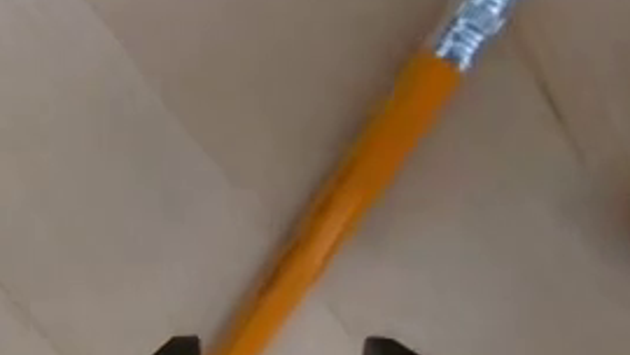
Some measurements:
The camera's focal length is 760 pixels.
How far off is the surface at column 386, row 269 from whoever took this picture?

around 12.6 cm

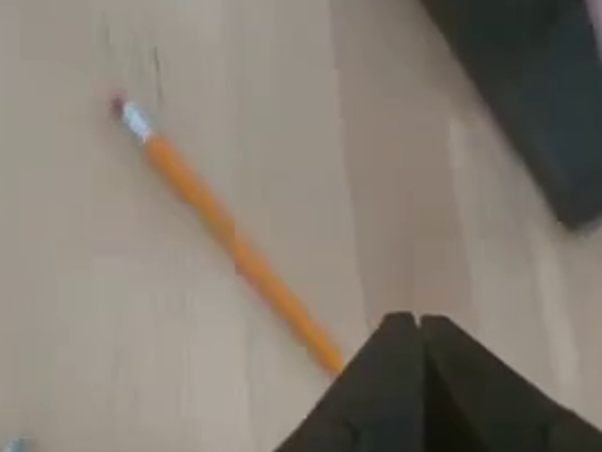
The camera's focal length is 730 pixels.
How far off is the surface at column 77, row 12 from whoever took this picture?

around 28.6 cm

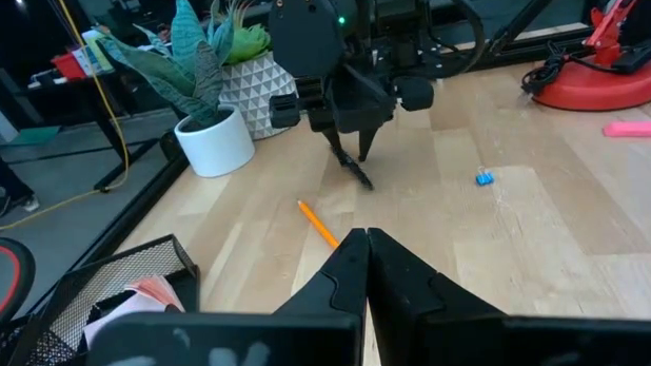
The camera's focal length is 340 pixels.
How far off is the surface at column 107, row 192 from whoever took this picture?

around 249.7 cm

